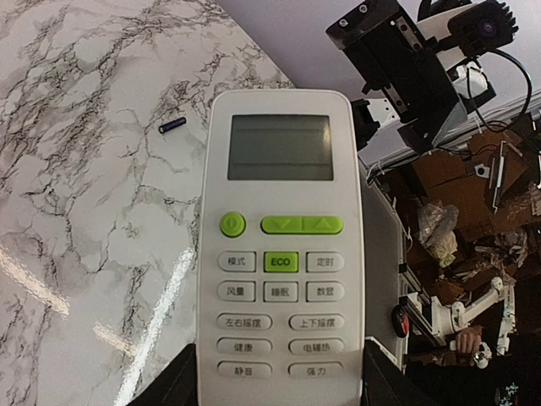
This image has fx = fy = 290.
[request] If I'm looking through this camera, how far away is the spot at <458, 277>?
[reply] 2.878 m, roughly.
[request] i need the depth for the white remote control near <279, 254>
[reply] I'd estimate 0.089 m.
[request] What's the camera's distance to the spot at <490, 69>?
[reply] Roughly 0.515 m.
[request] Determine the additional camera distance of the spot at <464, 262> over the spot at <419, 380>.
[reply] 2.016 m more distance.
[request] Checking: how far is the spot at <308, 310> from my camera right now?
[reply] 0.085 m, roughly.
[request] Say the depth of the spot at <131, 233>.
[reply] Estimated at 0.260 m.
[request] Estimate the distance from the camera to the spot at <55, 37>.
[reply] 0.234 m or so.
